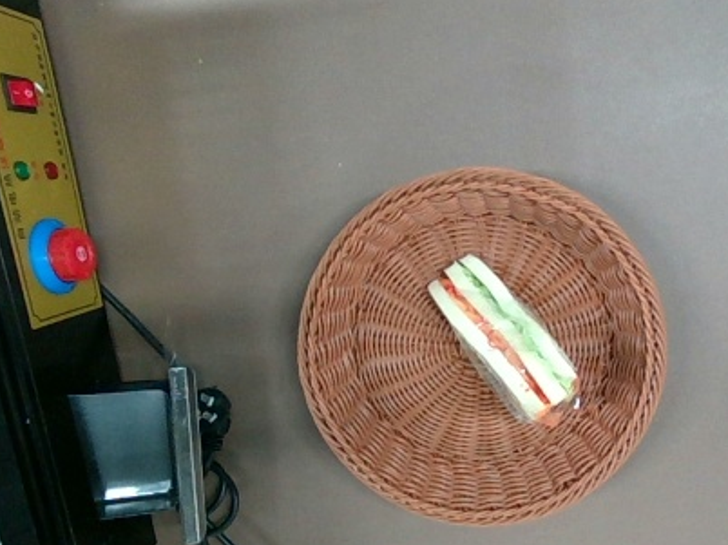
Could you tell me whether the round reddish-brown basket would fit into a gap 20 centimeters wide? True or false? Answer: false
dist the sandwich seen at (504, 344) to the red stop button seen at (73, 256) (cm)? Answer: 33
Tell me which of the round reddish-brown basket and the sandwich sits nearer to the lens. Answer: sandwich
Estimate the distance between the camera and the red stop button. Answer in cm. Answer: 53
